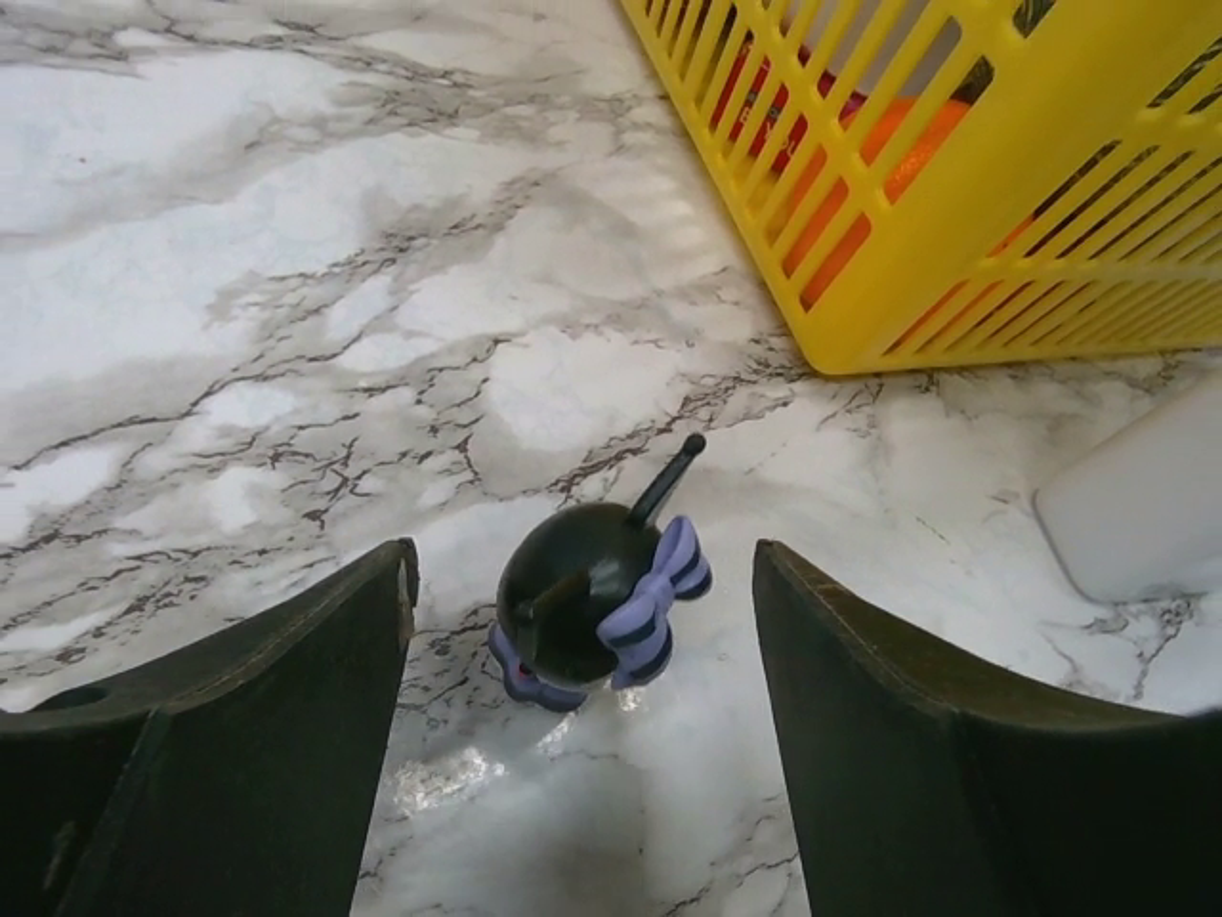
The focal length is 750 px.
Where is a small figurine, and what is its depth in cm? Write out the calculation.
Pixel: (592, 583)
Opposite edges: (572, 509), (663, 666)
Size in the image = √((663 - 572)² + (666 - 509)²) = 181 px
True size ≈ 3.4 cm
Depth = focal length × true size / size in the image = 750 × 3.4 / 181 = 14.1 cm
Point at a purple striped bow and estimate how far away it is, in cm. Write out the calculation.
Pixel: (634, 631)
Opposite edges: (612, 674), (699, 548)
Size in the image = √((699 - 612)² + (674 - 548)²) = 153 px
True size ≈ 2.8 cm
Depth = focal length × true size / size in the image = 750 × 2.8 / 153 = 13.7 cm
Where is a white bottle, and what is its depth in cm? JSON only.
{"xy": [1131, 516], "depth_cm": 23.0}
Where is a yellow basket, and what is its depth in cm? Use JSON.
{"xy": [1054, 230], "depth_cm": 20.2}
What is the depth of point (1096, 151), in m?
0.17
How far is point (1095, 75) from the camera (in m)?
0.15
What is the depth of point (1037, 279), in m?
0.22
